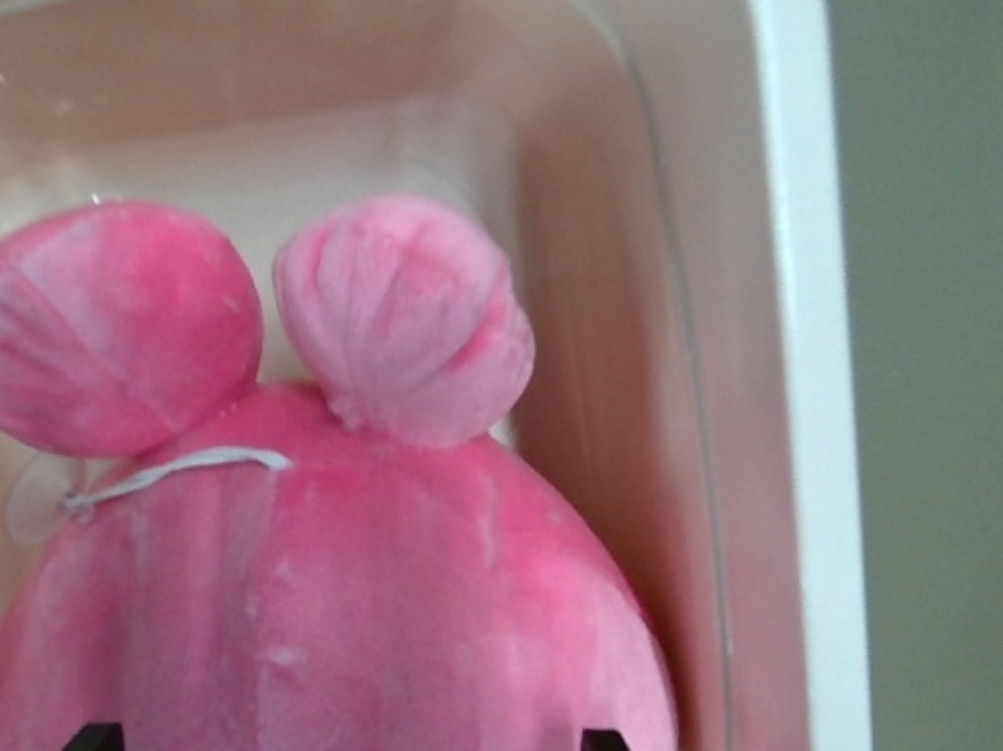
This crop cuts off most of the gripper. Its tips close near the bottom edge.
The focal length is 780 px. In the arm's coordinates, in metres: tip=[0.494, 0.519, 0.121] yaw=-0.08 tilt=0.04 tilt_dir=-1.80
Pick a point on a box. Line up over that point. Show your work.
Box: pixel (635, 131)
Going straight down, the gripper lands at: (360, 747)
Gap right in the picture ≈ 0.067 m
Gap up in the picture ≈ 0.135 m
Picture right, in the arm's axes = (cos(yaw), sin(yaw)) = (cos(-0.08), sin(-0.08)) = (0.997, -0.080)
Picture up, in the arm's axes = (-sin(yaw), cos(yaw)) = (0.080, 0.997)
Move = gap right × picture right + gap up × picture up = 0.067 × (0.997, -0.080) + 0.135 × (0.080, 0.997) = (0.078, 0.129) m
Target = tip + move = (0.494, 0.519) + (0.078, 0.129) = (0.572, 0.648) m
Length of the move = √(0.078² + 0.129²) = 0.151 m
Lined up already (within 0.02 m)? 0.151 ≥ 0.02, so no
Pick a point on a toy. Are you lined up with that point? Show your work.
Toy: pixel (351, 631)
Going straight down, the gripper lands at: (360, 747)
Gap right in the picture ≈ -0.002 m
Gap up in the picture ≈ 0.024 m
Picture right, in the arm's axes = (cos(yaw), sin(yaw)) = (cos(-0.08), sin(-0.08)) = (0.997, -0.080)
Picture up, in the arm's axes = (-sin(yaw), cos(yaw)) = (0.080, 0.997)
Move = gap right × picture right + gap up × picture up = -0.002 × (0.997, -0.080) + 0.024 × (0.080, 0.997) = (0.000, 0.024) m
Target = tip + move = (0.494, 0.519) + (0.000, 0.024) = (0.494, 0.543) m
Length of the move = √(0.000² + 0.024²) = 0.024 m
Lined up (within 0.02 m)? 0.024 ≥ 0.02, so no
